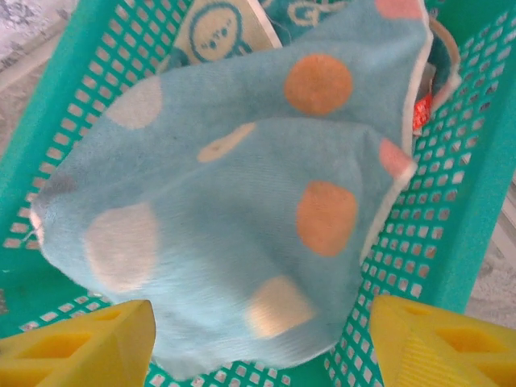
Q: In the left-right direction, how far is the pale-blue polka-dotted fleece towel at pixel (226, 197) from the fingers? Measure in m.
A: About 0.018 meters to the left.
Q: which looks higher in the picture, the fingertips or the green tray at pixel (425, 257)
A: In the picture, the green tray at pixel (425, 257) appears higher than the fingertips.
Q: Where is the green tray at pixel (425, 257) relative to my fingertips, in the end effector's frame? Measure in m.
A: Measured from the fingertips in the gripper's frame, the green tray at pixel (425, 257) lies 0.086 meters to the right, 0.027 meters down and 0.063 meters forward.
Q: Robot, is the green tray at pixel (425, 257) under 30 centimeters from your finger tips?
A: Yes.
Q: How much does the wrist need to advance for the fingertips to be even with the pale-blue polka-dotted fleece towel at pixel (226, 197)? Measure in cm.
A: The pale-blue polka-dotted fleece towel at pixel (226, 197) is 8.0 centimeters ahead.
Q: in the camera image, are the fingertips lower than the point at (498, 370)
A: No.
